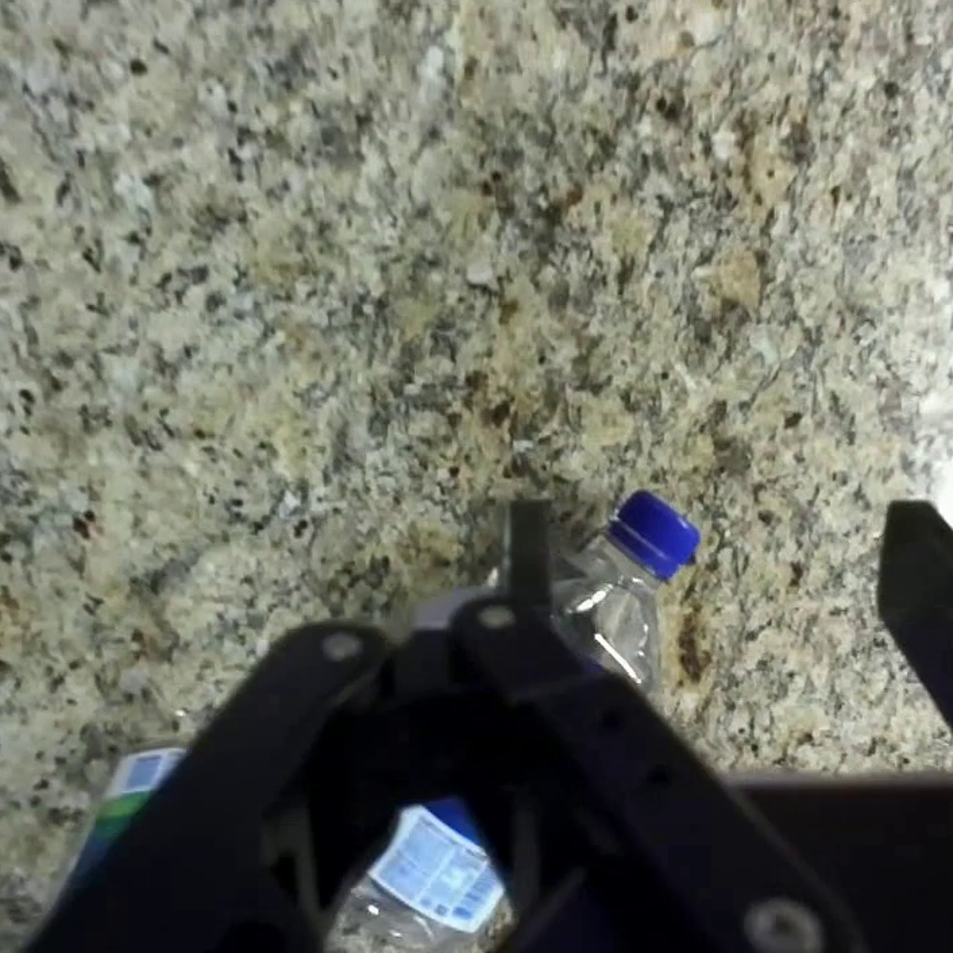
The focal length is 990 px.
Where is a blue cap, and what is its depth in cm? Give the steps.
Location: (649, 529)
Opposite edges: (621, 506), (689, 562)
Apparent span = √((689 − 621)² + (562 − 506)²) = 88 px
Real span ≈ 3.1 cm
Depth = focal length × real span / apparent span = 990 × 3.1 / 88 = 34.9 cm
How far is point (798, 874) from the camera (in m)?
0.073
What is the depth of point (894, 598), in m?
0.163
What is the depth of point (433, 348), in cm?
37.0
